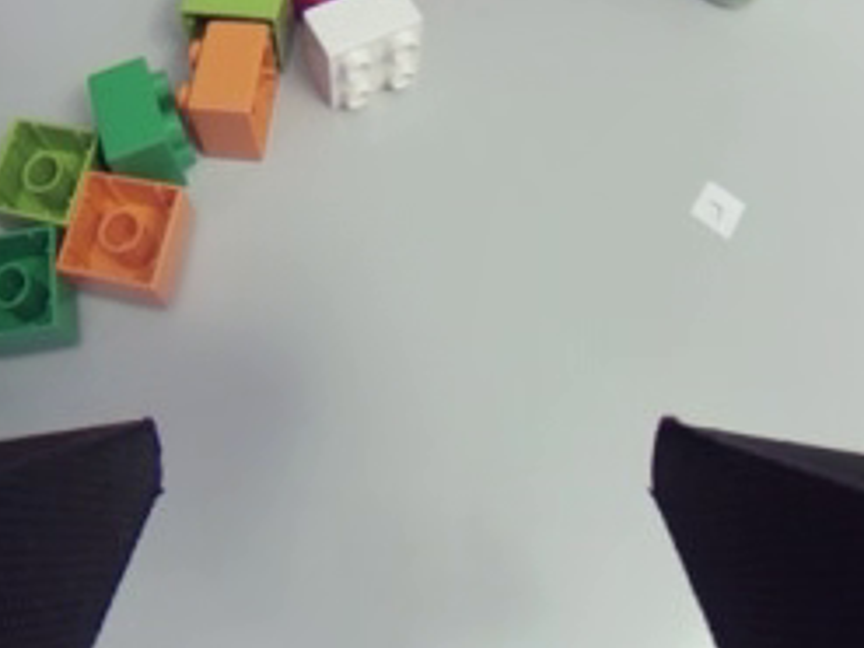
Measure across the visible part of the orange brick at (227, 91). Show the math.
True size ≈ 4.2 cm
Endpoints: (218, 156), (238, 21)
Apparent size = √((238 − 218)² + (156 − 21)²) = 136 px
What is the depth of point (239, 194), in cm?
24.6
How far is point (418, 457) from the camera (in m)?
0.219
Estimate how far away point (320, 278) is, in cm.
23.7
